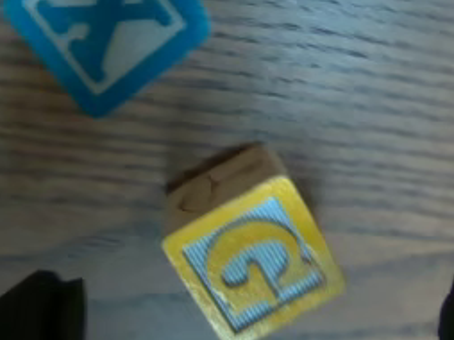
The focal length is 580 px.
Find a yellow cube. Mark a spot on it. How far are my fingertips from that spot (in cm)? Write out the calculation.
Where the fingertips would meet: pixel (235, 307), depth ≈ 9.5 cm
Yellow cube: pixel (245, 246), depth ≈ 12.0 cm
Forward = object depth − fingertip depth = 12.0 − 9.5 = 2.5 cm
Right of the fingertips ≈ 0.2 cm
Down from the fingertips ≈ -0.4 cm
Total distance = √(forward² + right² + down²) = √(2.5² + 0.2² + (-0.4)²) = 2.5 cm
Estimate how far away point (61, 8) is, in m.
0.110
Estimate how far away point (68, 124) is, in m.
0.144
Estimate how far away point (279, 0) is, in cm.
14.5
